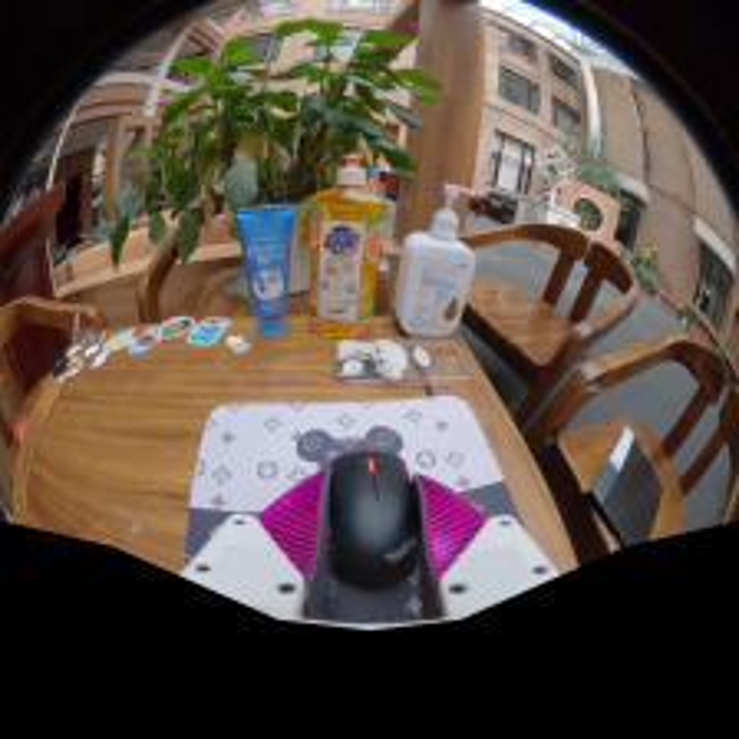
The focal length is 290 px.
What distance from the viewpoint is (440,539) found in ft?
0.30

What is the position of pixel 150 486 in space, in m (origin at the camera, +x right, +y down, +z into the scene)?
(-0.187, 0.100, 0.173)

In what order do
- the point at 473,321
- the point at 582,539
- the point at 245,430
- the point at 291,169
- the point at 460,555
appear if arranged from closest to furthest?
the point at 460,555, the point at 245,430, the point at 582,539, the point at 291,169, the point at 473,321

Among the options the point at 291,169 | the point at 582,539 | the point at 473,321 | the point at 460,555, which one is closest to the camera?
the point at 460,555

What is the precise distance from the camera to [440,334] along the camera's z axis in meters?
0.38

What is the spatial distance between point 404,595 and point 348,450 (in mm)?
128

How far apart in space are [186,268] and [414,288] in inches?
51.55

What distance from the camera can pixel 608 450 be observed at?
1.428 ft

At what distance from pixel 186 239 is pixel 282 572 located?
0.75 metres

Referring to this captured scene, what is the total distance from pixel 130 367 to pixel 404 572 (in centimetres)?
37.8

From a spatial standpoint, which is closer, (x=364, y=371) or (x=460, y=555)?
(x=460, y=555)

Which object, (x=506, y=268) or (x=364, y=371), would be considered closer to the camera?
(x=364, y=371)

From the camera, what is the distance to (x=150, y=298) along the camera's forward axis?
1.831 ft

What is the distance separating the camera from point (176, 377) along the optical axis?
0.908ft

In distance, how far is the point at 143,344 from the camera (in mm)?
313

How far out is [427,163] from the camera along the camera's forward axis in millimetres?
1105

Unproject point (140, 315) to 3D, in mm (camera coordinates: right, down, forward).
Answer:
(-586, -137, 548)

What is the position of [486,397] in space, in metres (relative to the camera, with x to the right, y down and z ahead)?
(0.129, 0.032, 0.300)

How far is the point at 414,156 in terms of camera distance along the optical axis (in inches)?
44.76

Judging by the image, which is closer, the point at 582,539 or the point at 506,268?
the point at 582,539

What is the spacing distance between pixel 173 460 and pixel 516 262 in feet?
11.76

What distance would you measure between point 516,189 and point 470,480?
7.86 meters

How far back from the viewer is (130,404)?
9.21 inches
